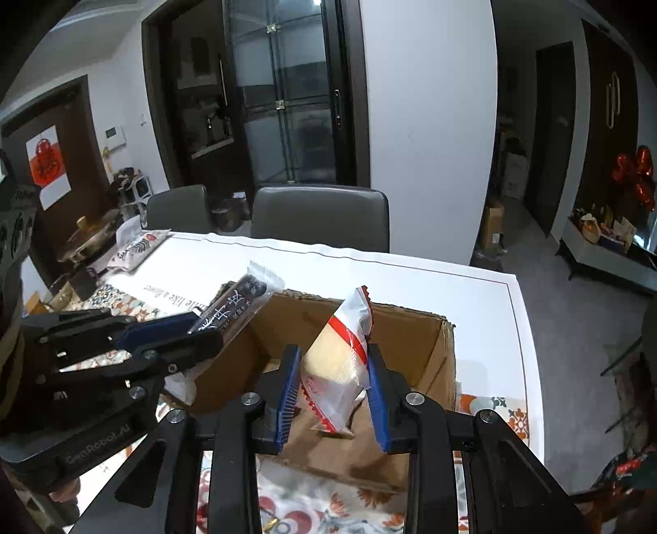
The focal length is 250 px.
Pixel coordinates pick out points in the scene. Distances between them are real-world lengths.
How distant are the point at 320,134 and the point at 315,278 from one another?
1.068 meters

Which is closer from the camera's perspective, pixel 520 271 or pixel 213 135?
pixel 520 271

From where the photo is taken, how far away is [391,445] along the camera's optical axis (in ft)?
0.204

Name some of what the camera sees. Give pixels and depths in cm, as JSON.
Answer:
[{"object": "box", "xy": [415, 345], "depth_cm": 23.8}, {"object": "white table", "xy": [472, 295], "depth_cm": 42.7}]

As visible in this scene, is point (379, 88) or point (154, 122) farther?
point (154, 122)

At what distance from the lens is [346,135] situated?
1.152m

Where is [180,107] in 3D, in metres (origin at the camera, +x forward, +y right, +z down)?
(1.383, -1.213, -1.398)

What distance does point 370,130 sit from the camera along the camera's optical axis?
1.024 m

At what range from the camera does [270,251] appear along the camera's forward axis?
590mm

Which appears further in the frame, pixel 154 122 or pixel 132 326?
pixel 154 122

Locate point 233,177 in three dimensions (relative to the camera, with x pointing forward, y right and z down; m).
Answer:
(2.298, -1.010, -1.084)

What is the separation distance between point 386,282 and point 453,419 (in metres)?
0.418

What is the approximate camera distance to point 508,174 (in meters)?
2.398

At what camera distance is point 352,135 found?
1.139 m

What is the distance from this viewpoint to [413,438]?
0.202 feet

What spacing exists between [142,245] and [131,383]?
77.0 cm

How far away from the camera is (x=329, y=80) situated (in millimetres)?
975

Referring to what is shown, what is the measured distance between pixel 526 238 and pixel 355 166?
6.111 ft
